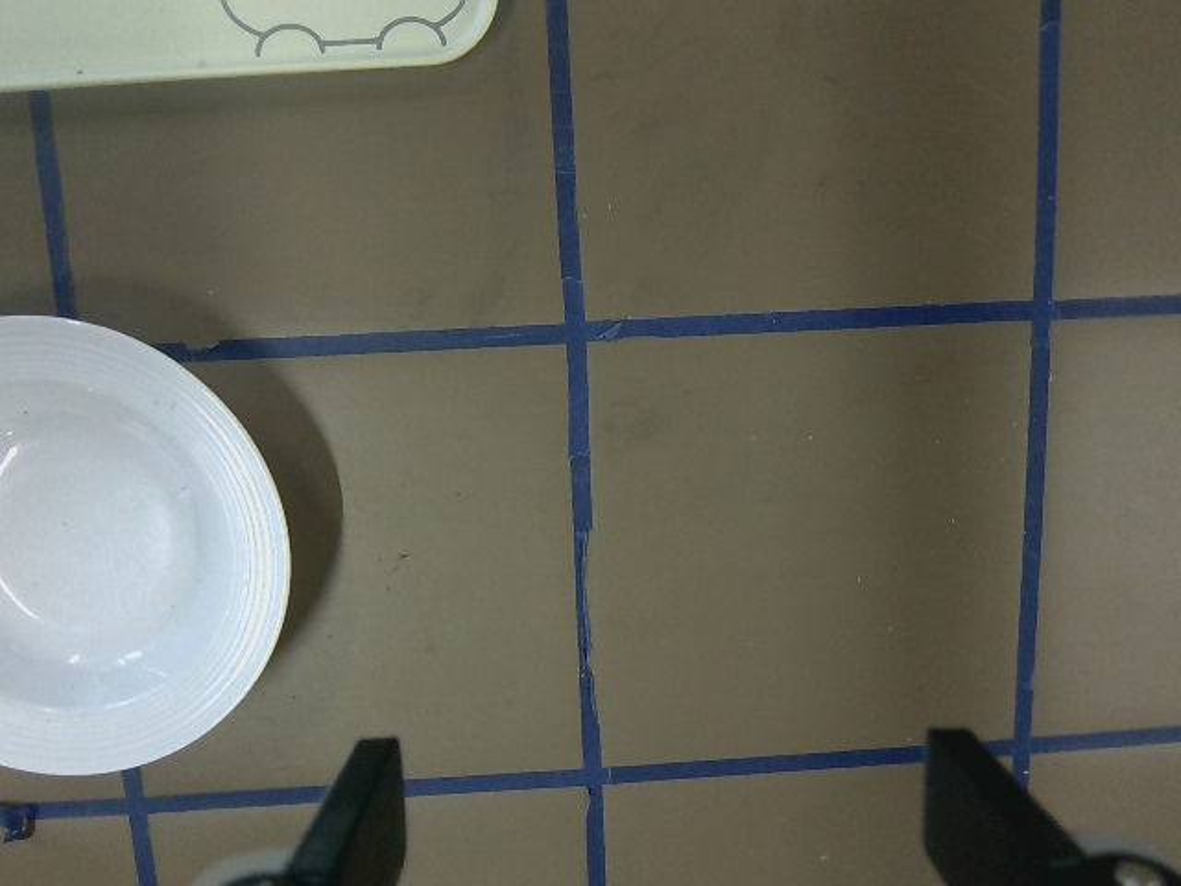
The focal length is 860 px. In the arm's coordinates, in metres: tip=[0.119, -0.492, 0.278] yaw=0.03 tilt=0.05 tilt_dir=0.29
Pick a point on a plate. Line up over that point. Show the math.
Plate: at (144, 554)
Spot straight below the gripper: (594, 501)
Gap right in the image ≈ -0.226 m
Gap up in the image ≈ -0.018 m
Image right, in the arm's axes = (cos(yaw), sin(yaw)) = (cos(0.03), sin(0.03)) = (1.000, 0.030)
Image up, in the arm's axes = (-sin(yaw), cos(yaw)) = (-0.030, 1.000)
Move = gap right · image right + gap up · image up = -0.226 · (1.000, 0.030) + (-0.018) · (-0.030, 1.000) = (-0.225, -0.025) m
New position = tip + move = (0.119, -0.492) + (-0.225, -0.025) = (-0.106, -0.517) m
Length of the move = √((-0.225)² + (-0.025)²) = 0.226 m
Lined up before moving (within 0.02 m)? 0.226 ≥ 0.02, so no
